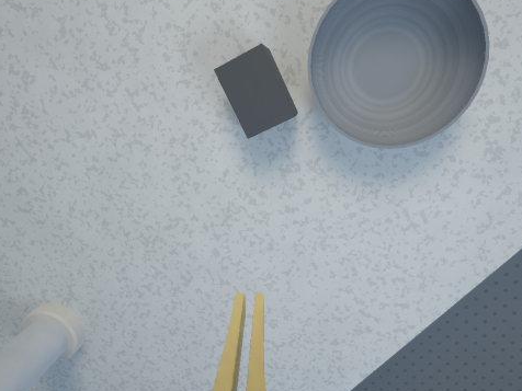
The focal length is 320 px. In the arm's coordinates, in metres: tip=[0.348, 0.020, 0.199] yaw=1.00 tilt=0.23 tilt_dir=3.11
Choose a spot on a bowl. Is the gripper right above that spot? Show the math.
Bowl: at (398, 56)
Where the gripper would land: (299, 151)
Gap right in the picture ≈ 0.100 m
Gap up in the picture ≈ 0.103 m
Picture right, in the arm's axes = (cos(yaw), sin(yaw)) = (cos(1.00), sin(1.00)) = (0.540, 0.841)
Picture up, in the arm's axes = (-sin(yaw), cos(yaw)) = (-0.841, 0.540)
Move = gap right × picture right + gap up × picture up = 0.100 × (0.540, 0.841) + 0.103 × (-0.841, 0.540) = (-0.033, 0.140) m
New position = tip + move = (0.348, 0.020) + (-0.033, 0.140) = (0.315, 0.160) m
Distance to move = √((-0.033)² + 0.140²) = 0.144 m
Lined up (within 0.02 m)? 0.144 ≥ 0.02, so no
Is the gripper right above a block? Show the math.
Block: at (256, 91)
Where the gripper would land: (299, 151)
Gap right in the picture ≈ -0.039 m
Gap up in the picture ≈ 0.069 m
Picture right, in the arm's axes = (cos(yaw), sin(yaw)) = (cos(1.00), sin(1.00)) = (0.540, 0.841)
Picture up, in the arm's axes = (-sin(yaw), cos(yaw)) = (-0.841, 0.540)
Move = gap right × picture right + gap up × picture up = -0.039 × (0.540, 0.841) + 0.069 × (-0.841, 0.540) = (-0.079, 0.004) m
New position = tip + move = (0.348, 0.020) + (-0.079, 0.004) = (0.269, 0.024) m
Distance to move = √((-0.079)² + 0.004²) = 0.079 m
Lined up (within 0.02 m)? 0.079 ≥ 0.02, so no
